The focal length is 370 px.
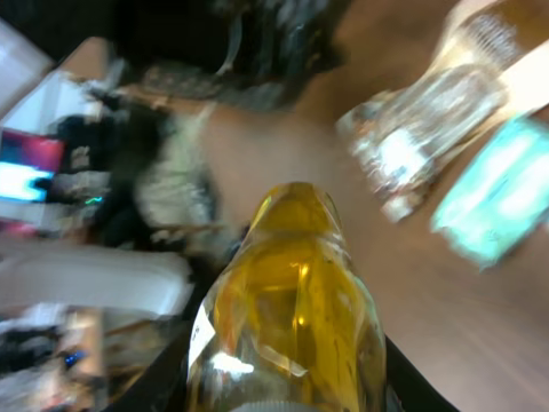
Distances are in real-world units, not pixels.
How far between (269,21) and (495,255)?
286mm

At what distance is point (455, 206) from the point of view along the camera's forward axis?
1.110ft

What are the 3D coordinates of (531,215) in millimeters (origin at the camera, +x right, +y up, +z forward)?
(211, -8, 292)

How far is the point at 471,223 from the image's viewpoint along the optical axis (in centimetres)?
31.7

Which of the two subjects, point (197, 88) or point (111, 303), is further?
point (197, 88)

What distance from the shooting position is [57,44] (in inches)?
10.88

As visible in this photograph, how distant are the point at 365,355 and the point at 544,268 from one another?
0.952 ft

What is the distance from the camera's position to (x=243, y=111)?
79.7 cm

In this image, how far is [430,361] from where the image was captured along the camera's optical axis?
0.35m

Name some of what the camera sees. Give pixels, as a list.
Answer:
- bottle (291,291)

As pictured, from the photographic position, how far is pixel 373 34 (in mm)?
505

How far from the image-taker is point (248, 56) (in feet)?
1.15

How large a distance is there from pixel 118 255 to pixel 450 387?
1.194 feet

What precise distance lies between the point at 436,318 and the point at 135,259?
1.081 ft

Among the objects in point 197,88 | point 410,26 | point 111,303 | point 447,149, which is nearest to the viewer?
point 447,149

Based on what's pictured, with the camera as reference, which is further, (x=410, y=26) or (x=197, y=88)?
(x=197, y=88)

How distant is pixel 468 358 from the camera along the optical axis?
324mm

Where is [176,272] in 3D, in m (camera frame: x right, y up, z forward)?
(-0.116, -0.079, 0.447)
